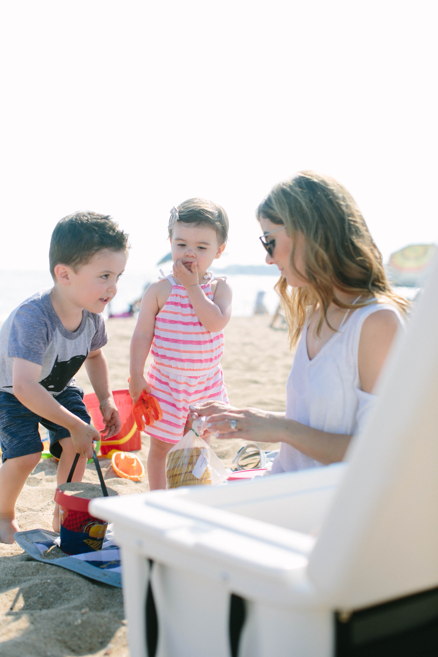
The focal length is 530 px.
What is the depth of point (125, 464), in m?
3.434
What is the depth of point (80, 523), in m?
2.160
